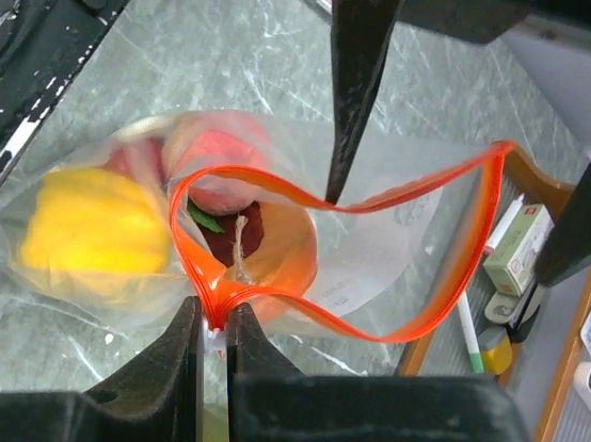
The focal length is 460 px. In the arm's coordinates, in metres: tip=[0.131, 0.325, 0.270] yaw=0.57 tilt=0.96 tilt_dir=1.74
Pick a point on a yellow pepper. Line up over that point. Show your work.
Yellow pepper: pixel (97, 240)
Spot straight below the gripper: (118, 283)
Offset right in the picture ≈ -0.010 m
Offset up in the picture ≈ 0.025 m
Picture right, in the arm's axes = (cos(yaw), sin(yaw)) = (cos(0.57), sin(0.57)) = (0.842, 0.540)
Picture up, in the arm's axes = (-sin(yaw), cos(yaw)) = (-0.540, 0.842)
Move = offset right × picture right + offset up × picture up = -0.010 × (0.842, 0.540) + 0.025 × (-0.540, 0.842) = (-0.022, 0.016) m
Target = tip + move = (0.131, 0.325) + (-0.022, 0.016) = (0.109, 0.341) m
Length of the move = √((-0.022)² + 0.016²) = 0.027 m
Lined up before the move (within 0.02 m)? 0.027 ≥ 0.02, so no
